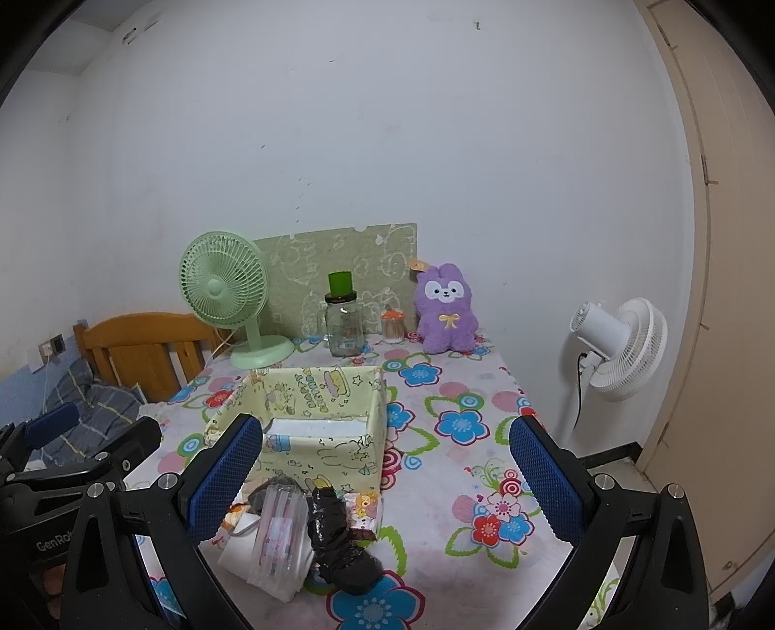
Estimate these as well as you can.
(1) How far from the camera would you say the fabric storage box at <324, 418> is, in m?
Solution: About 0.44 m.
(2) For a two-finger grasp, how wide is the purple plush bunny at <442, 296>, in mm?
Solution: About 125 mm.
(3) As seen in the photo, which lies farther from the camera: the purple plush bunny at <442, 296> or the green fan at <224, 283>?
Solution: The purple plush bunny.
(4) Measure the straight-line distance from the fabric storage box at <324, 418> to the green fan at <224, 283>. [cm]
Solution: About 35 cm.
